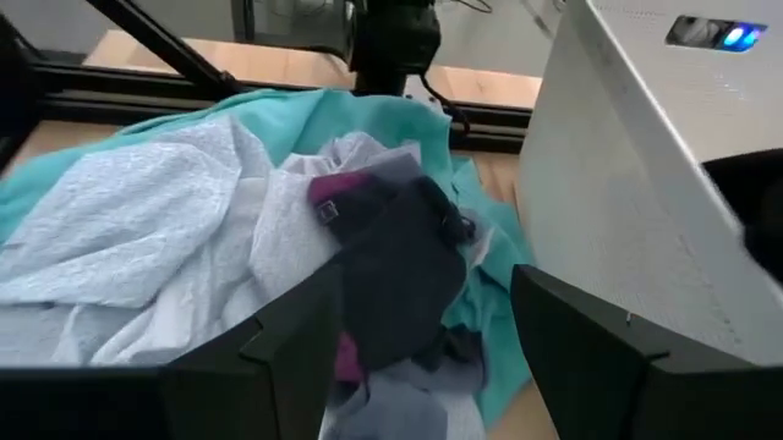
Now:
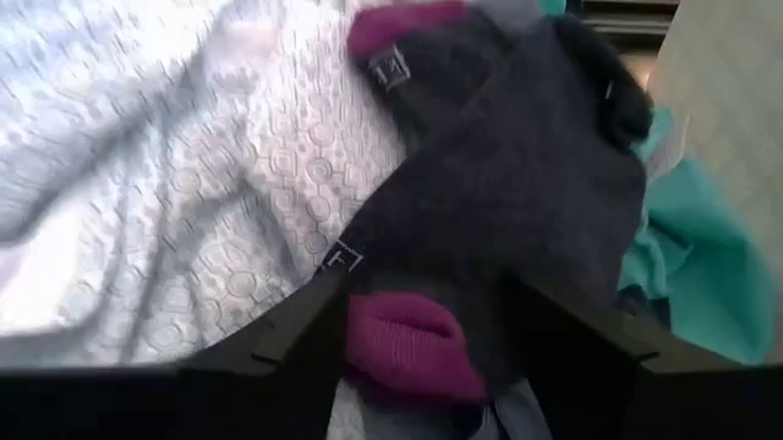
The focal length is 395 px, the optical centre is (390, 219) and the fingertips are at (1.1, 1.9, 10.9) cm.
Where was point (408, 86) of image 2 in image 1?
[336, 220]
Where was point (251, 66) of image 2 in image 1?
[254, 210]
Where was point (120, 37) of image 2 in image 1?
[192, 205]
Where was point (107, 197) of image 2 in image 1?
[187, 284]
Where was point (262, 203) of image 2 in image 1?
[258, 282]
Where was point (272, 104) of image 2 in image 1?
[263, 231]
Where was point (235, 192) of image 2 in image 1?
[245, 280]
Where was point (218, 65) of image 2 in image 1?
[236, 210]
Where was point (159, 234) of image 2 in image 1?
[210, 301]
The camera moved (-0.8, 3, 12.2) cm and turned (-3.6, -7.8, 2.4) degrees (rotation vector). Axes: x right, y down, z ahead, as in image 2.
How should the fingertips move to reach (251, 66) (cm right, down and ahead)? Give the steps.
Match in image 1: (254, 210)
Lens distortion: small
Corrected for the turn = (254, 210) rotated by (3.6, 7.8, -2.4) degrees = (311, 190)
Shift in y = 190 - 66 = 124 px
Pixels from centre = 190 - 219 = -29 px
Depth = (focal length * move down - pixels from centre * move ahead) / shift = (395 * 3 - (-29) * 12.2) / 124 = (1185 - (-353.8)) / 124 = 1538.8 / 124 = 12.4 cm
Right of the camera = (x - centre x) * depth / focal length = (251 - 390) * 12.4 / 395 = -4.4 cm
Down from the camera = (y - centre y) * depth / focal length = (66 - 219) * 12.4 / 395 = -4.8 cm
Offset = (right, down, depth) - fingertips = (-4.4, -4.8, 12.4) - (1.1, 1.9, 10.9) = (-5.5, -6.7, 1.5) cm
Between the fingers? no
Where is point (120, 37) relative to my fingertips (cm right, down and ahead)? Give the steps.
Match in image 1: (192, 205)
Lens distortion: small
Corrected for the turn = (192, 205) rotated by (3.6, 7.8, -2.4) degrees = (254, 188)
Shift in y = 188 - 37 = 151 px
Pixels from centre = 188 - 219 = -31 px
Depth = (focal length * move down - pixels from centre * move ahead) / shift = (395 * 3 - (-31) * 12.2) / 151 = (1185 - (-378.2)) / 151 = 1563.2 / 151 = 10.4 cm
Right of the camera = (x - centre x) * depth / focal length = (120 - 390) * 10.4 / 395 = -7.1 cm
Down from the camera = (y - centre y) * depth / focal length = (37 - 219) * 10.4 / 395 = -4.8 cm
Offset = (right, down, depth) - fingertips = (-7.1, -4.8, 10.4) - (1.1, 1.9, 10.9) = (-8.2, -6.7, -0.5) cm
Between the fingers? no
